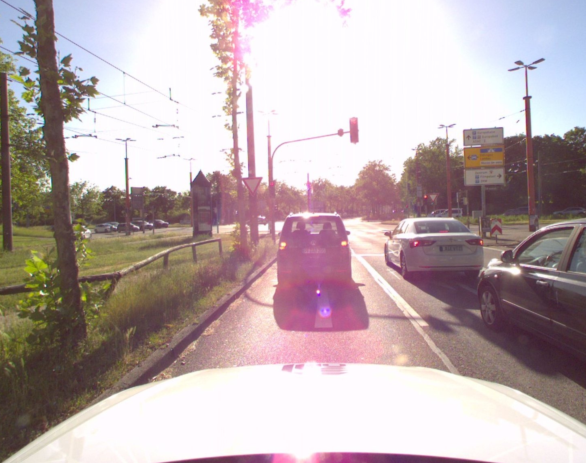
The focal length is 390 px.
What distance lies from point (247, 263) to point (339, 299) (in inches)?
186

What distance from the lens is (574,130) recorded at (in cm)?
6582

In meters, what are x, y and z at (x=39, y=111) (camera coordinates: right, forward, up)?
(-2.75, 4.34, 1.30)

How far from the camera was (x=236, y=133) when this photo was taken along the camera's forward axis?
12985 millimetres

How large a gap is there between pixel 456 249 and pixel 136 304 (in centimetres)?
656

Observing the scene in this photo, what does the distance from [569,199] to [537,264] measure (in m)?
72.0

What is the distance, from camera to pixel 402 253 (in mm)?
9587

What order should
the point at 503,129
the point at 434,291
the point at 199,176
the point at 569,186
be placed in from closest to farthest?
the point at 434,291 < the point at 503,129 < the point at 199,176 < the point at 569,186

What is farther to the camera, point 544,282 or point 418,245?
point 418,245

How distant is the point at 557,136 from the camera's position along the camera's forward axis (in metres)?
61.5

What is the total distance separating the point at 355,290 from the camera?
8036 mm

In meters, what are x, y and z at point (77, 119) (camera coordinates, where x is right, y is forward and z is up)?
(-2.42, 4.46, 1.25)

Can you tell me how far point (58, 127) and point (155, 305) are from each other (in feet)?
9.11

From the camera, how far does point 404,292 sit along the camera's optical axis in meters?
7.65

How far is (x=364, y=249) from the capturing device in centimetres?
1762

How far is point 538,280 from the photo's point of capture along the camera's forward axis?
399cm

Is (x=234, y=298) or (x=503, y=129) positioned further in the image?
(x=503, y=129)

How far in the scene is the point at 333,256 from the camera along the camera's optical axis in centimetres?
860

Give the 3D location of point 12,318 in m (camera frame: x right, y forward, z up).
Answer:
(-3.12, 4.55, -0.94)

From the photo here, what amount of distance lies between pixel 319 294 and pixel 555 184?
216 feet

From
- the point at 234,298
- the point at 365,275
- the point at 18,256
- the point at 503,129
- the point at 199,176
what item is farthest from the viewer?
the point at 199,176

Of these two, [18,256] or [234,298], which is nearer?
[234,298]

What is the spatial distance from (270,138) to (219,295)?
35.3 meters
